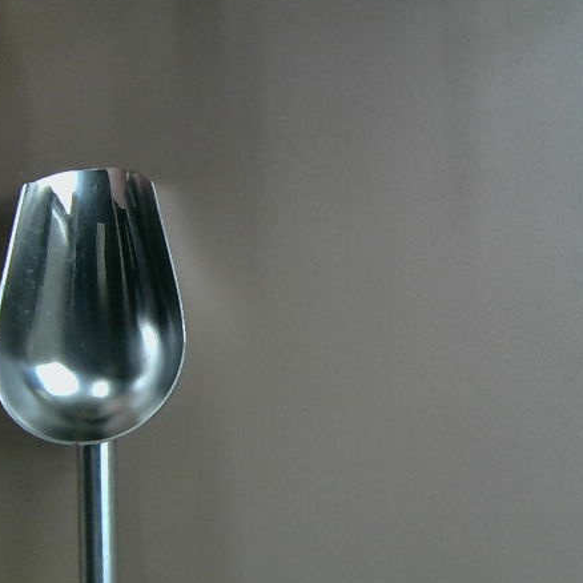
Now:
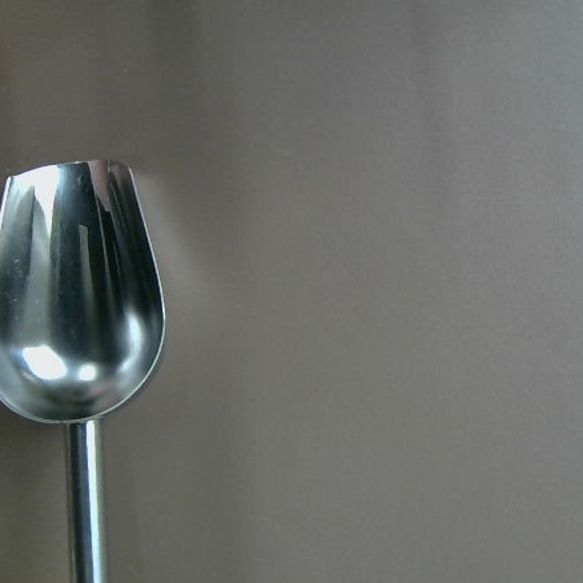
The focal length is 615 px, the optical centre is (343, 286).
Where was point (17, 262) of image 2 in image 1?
[30, 273]
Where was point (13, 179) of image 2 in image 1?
[29, 185]
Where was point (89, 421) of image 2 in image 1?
[104, 443]
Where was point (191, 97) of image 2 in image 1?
[215, 109]
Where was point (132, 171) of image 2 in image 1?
[152, 180]
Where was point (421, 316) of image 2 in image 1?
[438, 342]
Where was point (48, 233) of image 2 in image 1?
[63, 243]
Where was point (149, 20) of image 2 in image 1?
[175, 26]
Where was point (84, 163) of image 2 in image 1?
[102, 170]
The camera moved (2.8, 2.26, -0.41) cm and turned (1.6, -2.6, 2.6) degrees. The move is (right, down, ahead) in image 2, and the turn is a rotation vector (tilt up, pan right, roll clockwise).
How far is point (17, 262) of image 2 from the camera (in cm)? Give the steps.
In image 1: (30, 273)
Lens distortion: small
Corrected for the turn = (30, 273) rotated by (-1.6, 2.6, -2.6) degrees = (64, 304)
Parallax in x = 64 - 17 = 47 px
Pixels from centre = 64 - 343 = -279 px
Depth = (focal length * move right - pixels from centre * move ahead) / parallax = (615 * 2.8 - (-279) * (-0.41)) / 47 = (1722 - 114.39) / 47 = 1607.61 / 47 = 34.2 cm
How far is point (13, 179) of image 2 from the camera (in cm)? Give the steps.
In image 1: (29, 185)
Lens distortion: small
Corrected for the turn = (29, 185) rotated by (-1.6, 2.6, -2.6) degrees = (61, 218)
Parallax in x = 61 - 13 = 48 px
Pixels from centre = 61 - 343 = -282 px
Depth = (focal length * move right - pixels from centre * move ahead) / parallax = (615 * 2.8 - (-282) * (-0.41)) / 48 = (1722 - 115.62) / 48 = 1606.38 / 48 = 33.5 cm
